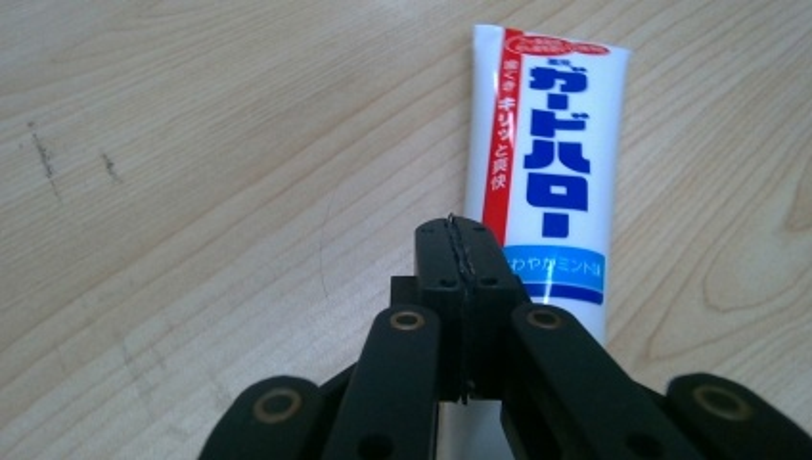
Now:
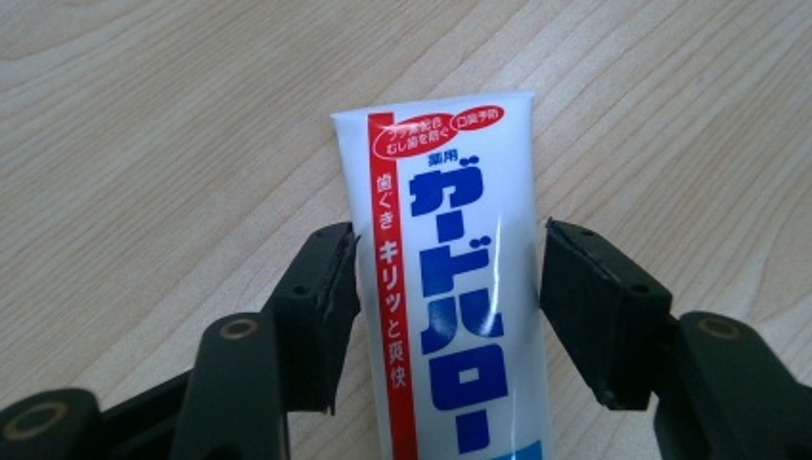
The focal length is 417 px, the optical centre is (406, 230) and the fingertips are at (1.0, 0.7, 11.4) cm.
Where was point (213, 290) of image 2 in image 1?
[326, 161]
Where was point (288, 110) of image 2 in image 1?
[401, 41]
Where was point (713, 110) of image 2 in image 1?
[745, 70]
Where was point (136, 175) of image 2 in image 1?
[275, 74]
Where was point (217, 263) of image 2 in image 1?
[331, 142]
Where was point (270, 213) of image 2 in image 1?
[379, 111]
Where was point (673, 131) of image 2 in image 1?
[712, 81]
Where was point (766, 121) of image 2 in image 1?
[791, 81]
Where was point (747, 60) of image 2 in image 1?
[772, 38]
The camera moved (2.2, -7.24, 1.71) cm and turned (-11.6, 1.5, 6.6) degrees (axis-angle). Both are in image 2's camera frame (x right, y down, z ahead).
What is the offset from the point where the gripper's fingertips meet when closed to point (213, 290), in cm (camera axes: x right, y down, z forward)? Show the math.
Match in image 1: (326, 161)
Lens distortion: small
Without the rotation = (326, 161) rotated by (11.6, -1.5, -6.6) degrees = (297, 81)
Shift in y = 81 − 290 = -209 px
Pixels from centre = 81 − 230 = -149 px
Depth = (focal length × move down − pixels from centre × move ahead) ÷ shift = (417 × (-7.24) − (-149) × 1.71) ÷ (-209) = (-3019.08 − (-254.79)) ÷ (-209) = -2764.29 ÷ (-209) = 13.2 cm
Right of the camera = (x − centre x) × depth ÷ focal length = (213 − 406) × 13.2 ÷ 417 = -6.1 cm
Down from the camera = (y − centre y) × depth ÷ focal length = (290 − 230) × 13.2 ÷ 417 = 1.9 cm
Offset = (right, down, depth) − fingertips = (-6.1, 1.9, 13.2) − (1.0, 0.7, 11.4) = (-7.1, 1.2, 1.8) cm
If I closed now, would that point be between the fingertips? no
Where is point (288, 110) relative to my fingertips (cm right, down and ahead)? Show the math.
Match in image 1: (401, 41)
Lens distortion: small
Without the rotation = (401, 41) rotated by (11.6, -1.5, -6.6) degrees = (359, -70)
Shift in y = -70 − 110 = -180 px
Pixels from centre = -70 − 230 = -300 px
Depth = (focal length × move down − pixels from centre × move ahead) ÷ shift = (417 × (-7.24) − (-300) × 1.71) ÷ (-180) = (-3019.08 − (-513)) ÷ (-180) = -2506.08 ÷ (-180) = 13.9 cm
Right of the camera = (x − centre x) × depth ÷ focal length = (288 − 406) × 13.9 ÷ 417 = -3.9 cm
Down from the camera = (y − centre y) × depth ÷ focal length = (110 − 230) × 13.9 ÷ 417 = -4.0 cm
Offset = (right, down, depth) − fingertips = (-3.9, -4.0, 13.9) − (1.0, 0.7, 11.4) = (-4.9, -4.7, 2.5) cm
If I closed now, would that point be between the fingertips? no
